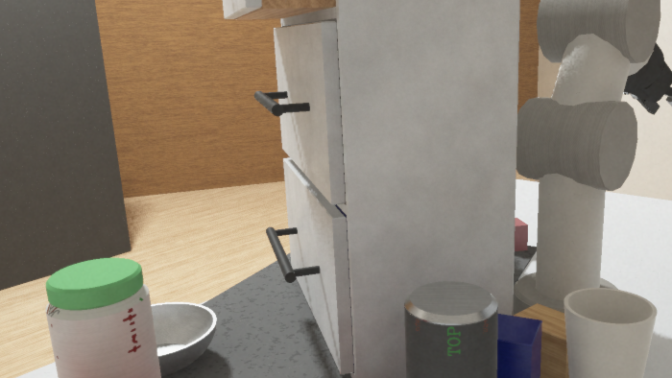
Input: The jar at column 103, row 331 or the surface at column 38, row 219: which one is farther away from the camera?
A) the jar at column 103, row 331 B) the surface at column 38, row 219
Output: B
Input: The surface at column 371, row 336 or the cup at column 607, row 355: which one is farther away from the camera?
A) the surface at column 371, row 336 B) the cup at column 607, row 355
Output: A
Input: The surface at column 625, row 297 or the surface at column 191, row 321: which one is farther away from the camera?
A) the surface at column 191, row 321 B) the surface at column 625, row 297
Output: A
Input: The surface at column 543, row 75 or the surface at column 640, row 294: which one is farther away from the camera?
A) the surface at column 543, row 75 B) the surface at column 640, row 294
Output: A
